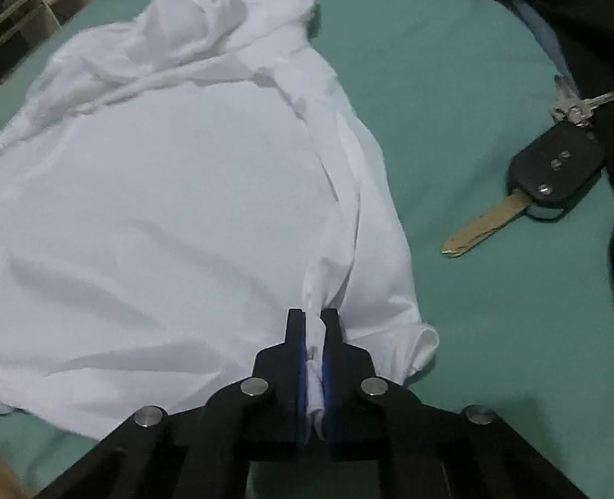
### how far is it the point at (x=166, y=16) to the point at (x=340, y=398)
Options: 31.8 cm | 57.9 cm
31.8 cm

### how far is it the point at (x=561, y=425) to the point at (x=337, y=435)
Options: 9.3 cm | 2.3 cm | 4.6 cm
9.3 cm

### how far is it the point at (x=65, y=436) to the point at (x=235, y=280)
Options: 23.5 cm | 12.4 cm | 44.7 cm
12.4 cm

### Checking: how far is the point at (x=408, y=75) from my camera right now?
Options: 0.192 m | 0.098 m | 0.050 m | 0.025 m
0.192 m

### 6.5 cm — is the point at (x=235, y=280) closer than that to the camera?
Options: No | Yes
No

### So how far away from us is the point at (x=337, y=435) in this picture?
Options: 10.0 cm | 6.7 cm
6.7 cm

